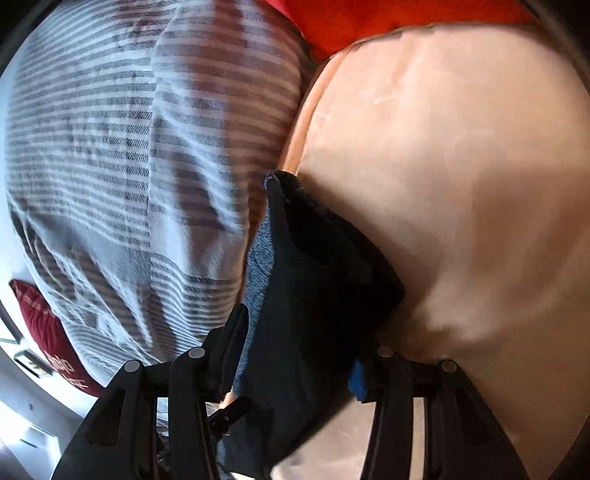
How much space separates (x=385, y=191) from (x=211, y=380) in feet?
0.362

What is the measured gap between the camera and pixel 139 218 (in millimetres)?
208

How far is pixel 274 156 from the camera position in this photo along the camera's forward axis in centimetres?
19.8

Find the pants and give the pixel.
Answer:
(313,277)

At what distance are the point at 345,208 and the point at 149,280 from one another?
252 mm

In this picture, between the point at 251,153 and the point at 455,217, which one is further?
the point at 251,153

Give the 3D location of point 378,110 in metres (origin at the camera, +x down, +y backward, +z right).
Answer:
(-0.078, -0.102, 0.049)

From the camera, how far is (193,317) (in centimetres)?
26.8

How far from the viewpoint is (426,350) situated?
82 millimetres

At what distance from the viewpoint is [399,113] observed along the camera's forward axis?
0.089m

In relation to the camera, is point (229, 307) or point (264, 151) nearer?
point (264, 151)

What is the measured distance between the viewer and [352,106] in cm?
12.2

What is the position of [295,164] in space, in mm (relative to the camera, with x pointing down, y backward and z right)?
(-74, -186, 5)

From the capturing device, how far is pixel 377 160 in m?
0.107

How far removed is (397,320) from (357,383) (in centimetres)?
4.5

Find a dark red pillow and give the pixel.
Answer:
(48,332)

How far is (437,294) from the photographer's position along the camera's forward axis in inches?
3.16

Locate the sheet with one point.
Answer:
[460, 184]

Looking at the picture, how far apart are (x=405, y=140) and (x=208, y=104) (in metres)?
0.142
